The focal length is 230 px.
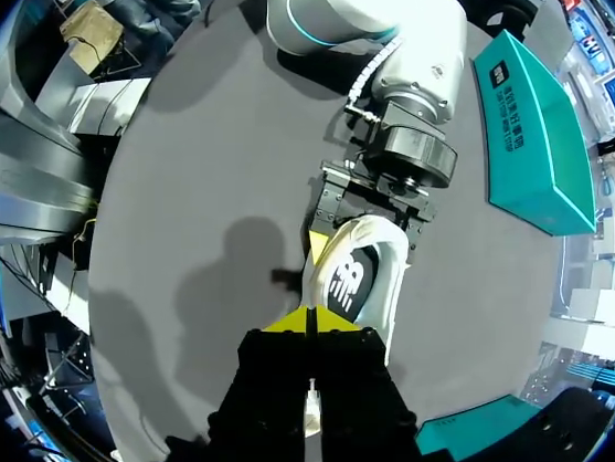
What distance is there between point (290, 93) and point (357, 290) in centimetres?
27.5

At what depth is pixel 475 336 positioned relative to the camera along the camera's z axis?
294 millimetres

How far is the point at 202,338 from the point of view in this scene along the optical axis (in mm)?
262

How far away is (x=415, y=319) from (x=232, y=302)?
247 millimetres

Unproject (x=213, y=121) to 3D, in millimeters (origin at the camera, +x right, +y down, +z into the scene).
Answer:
(-131, -151, 281)

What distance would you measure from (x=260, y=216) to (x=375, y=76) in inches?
8.21

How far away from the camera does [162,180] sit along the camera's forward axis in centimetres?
27.0

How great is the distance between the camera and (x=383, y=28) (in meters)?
0.16

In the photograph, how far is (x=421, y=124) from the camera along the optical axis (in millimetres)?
187

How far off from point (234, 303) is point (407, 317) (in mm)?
230

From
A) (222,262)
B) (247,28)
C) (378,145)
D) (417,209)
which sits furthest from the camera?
(247,28)

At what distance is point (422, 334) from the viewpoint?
0.29 meters

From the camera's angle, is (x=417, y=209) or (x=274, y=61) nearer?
(x=417, y=209)

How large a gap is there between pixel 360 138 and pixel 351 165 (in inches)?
3.84

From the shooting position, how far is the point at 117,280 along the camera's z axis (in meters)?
0.25

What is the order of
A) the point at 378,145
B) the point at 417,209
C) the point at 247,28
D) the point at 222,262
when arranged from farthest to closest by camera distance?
the point at 247,28, the point at 222,262, the point at 417,209, the point at 378,145

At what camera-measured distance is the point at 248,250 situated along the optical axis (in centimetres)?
27.5

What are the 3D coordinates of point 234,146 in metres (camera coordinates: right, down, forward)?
(-0.095, -0.109, 0.281)

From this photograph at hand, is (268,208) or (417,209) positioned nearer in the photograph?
(417,209)

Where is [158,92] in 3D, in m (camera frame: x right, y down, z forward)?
(-0.245, -0.222, 0.274)

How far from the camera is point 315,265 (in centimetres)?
22.9

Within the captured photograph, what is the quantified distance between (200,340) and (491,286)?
46.0cm

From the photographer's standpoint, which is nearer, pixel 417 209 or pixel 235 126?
pixel 417 209
